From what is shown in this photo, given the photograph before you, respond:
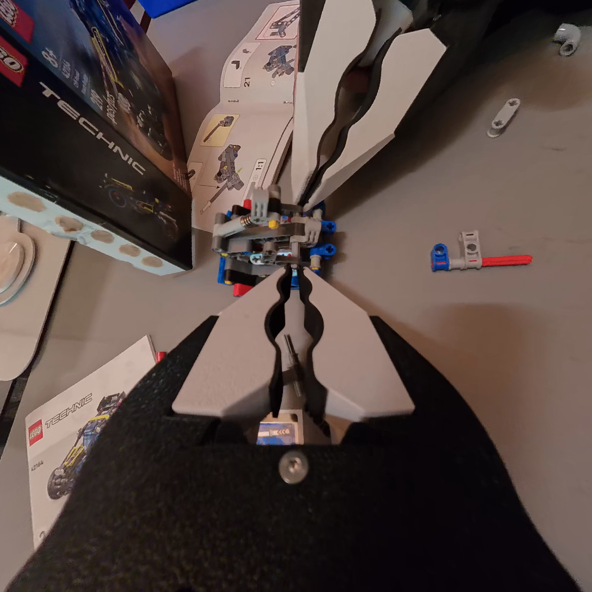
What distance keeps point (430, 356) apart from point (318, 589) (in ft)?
0.416

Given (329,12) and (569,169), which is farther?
(569,169)

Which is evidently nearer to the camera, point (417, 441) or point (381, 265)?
point (417, 441)

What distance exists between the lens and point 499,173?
0.155m

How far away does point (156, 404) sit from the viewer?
0.065 metres

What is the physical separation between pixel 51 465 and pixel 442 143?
371 mm

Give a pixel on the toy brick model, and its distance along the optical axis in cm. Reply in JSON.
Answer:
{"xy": [269, 237], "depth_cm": 14.3}

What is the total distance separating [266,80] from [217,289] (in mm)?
199

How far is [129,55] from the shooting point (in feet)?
0.669

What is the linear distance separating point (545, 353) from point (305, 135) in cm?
16.8

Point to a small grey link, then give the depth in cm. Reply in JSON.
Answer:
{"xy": [503, 117], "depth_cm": 15.6}

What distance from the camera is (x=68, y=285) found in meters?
0.247

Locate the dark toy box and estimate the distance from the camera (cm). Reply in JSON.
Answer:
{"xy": [96, 144], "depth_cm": 14.2}

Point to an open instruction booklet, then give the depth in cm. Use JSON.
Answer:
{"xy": [243, 128], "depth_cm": 22.3}

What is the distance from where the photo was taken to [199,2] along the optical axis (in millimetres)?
318

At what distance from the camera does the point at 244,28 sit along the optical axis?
0.274 m

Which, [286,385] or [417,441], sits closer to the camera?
[417,441]

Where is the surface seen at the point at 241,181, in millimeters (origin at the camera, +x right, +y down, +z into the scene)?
(-46, -97, 209)

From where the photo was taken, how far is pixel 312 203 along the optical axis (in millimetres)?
154

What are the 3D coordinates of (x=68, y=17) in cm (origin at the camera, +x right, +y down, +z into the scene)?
(-13.8, -17.0, 15.1)

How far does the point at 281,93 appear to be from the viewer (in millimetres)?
223

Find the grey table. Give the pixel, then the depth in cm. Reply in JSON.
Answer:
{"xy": [448, 352], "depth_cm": 13.8}
